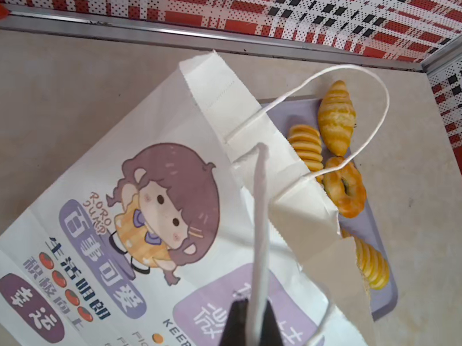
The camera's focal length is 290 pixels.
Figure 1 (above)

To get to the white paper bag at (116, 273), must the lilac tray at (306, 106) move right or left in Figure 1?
Left.
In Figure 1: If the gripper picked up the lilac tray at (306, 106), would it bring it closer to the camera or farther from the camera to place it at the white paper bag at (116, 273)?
Closer.
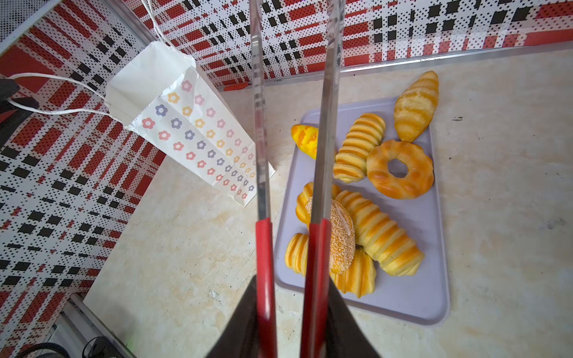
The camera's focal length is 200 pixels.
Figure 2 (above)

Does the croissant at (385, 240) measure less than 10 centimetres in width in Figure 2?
Yep.
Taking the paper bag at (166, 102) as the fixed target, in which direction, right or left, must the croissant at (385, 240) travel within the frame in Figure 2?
Left.
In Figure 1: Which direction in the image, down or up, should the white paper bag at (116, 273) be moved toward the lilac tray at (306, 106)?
Up.
